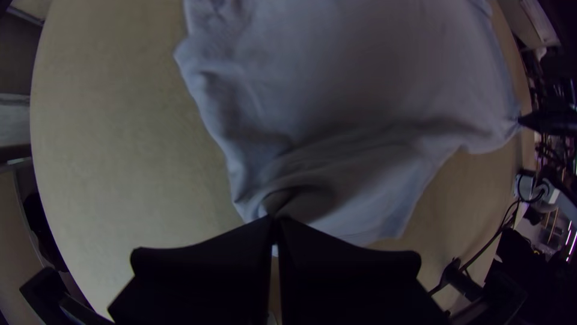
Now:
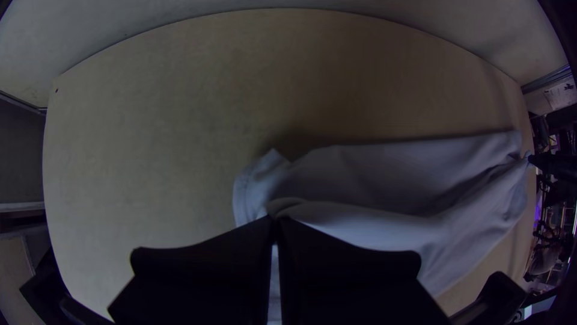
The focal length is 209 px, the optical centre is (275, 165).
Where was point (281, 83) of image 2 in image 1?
out of view
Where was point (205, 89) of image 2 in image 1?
out of view
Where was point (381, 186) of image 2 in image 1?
out of view
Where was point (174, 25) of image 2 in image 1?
out of view
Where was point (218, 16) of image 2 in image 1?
out of view
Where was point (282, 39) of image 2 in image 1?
out of view
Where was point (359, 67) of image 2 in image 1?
out of view
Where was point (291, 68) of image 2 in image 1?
out of view
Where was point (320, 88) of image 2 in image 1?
out of view
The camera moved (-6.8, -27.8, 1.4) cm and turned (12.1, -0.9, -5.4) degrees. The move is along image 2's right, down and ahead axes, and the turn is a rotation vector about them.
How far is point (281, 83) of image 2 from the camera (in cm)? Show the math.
In image 1: out of view, so can't triangulate
Depth ≈ 18.3 cm
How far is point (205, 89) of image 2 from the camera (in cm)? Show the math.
In image 1: out of view, so can't triangulate
Depth ≈ 17.5 cm
